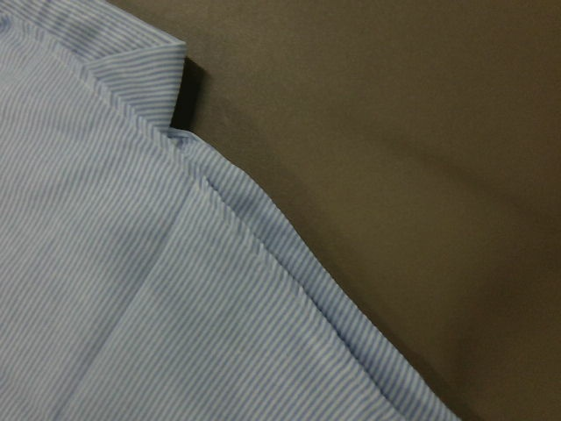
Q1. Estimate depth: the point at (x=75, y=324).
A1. roughly 18.1 cm

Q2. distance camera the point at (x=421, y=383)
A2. roughly 15.0 cm

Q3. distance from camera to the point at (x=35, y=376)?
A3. roughly 17.1 cm

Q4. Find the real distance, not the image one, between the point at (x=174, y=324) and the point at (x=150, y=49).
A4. roughly 11.7 cm

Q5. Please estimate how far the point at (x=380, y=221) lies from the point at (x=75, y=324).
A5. roughly 14.1 cm

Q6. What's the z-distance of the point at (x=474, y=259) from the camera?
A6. roughly 15.3 cm

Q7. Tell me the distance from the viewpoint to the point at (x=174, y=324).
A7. roughly 17.2 cm

